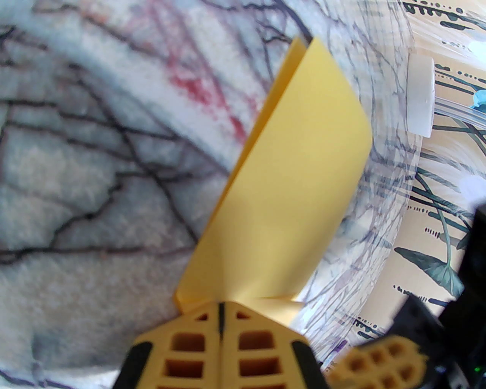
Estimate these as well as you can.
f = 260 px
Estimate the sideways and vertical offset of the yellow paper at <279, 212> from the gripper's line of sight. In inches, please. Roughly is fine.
1 right and 1 up

